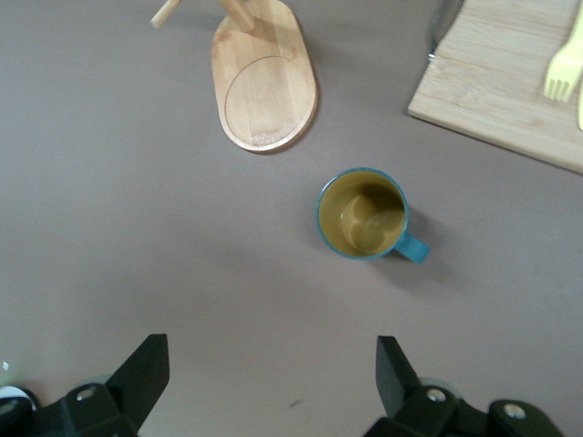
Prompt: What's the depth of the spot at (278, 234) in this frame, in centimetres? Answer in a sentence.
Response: Seen from the camera, the spot at (278, 234) lies at a depth of 44.3 centimetres.

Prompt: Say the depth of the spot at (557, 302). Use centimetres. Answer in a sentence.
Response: The spot at (557, 302) has a depth from the camera of 33.5 centimetres.

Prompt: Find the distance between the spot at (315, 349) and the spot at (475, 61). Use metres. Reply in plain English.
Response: Straight-line distance, the spot at (315, 349) to the spot at (475, 61): 0.360 metres.

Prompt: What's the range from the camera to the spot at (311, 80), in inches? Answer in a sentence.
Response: The distance between the lens and the spot at (311, 80) is 17.3 inches.

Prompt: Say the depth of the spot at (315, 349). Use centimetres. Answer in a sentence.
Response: From the viewpoint of this photo, the spot at (315, 349) is 41.2 centimetres away.

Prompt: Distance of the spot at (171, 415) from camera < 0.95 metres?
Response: Yes.

